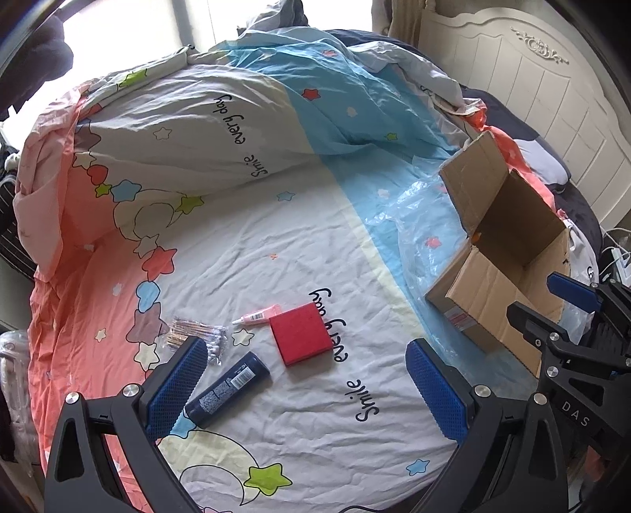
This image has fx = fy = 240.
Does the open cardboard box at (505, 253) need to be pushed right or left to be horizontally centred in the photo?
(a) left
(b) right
a

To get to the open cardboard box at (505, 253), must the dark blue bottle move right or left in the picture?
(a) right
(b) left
a

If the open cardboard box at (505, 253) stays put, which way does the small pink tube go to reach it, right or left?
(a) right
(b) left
a

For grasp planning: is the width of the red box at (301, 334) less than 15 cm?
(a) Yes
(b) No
a

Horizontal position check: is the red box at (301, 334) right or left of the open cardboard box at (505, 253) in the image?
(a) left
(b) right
a

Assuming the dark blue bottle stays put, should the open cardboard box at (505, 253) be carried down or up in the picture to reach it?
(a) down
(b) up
a

